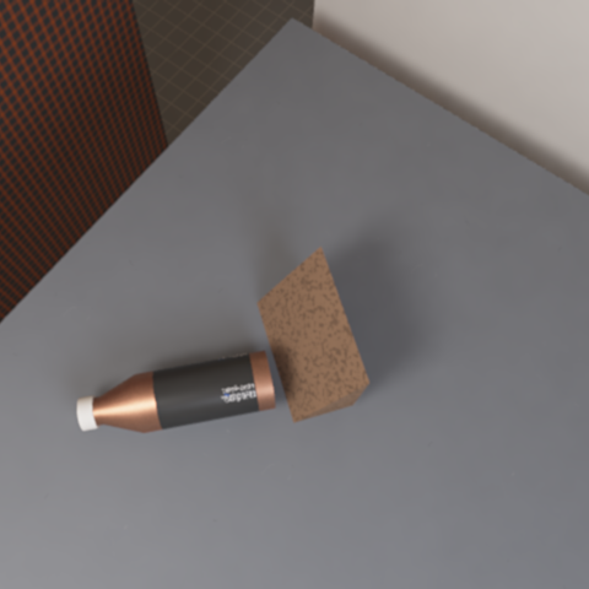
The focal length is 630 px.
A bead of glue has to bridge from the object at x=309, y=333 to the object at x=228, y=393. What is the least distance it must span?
11 millimetres
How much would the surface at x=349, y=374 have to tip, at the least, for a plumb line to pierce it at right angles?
59 degrees
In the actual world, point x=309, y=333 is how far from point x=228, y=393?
91 millimetres
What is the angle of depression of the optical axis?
70 degrees
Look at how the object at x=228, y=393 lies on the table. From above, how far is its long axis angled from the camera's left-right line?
12 degrees
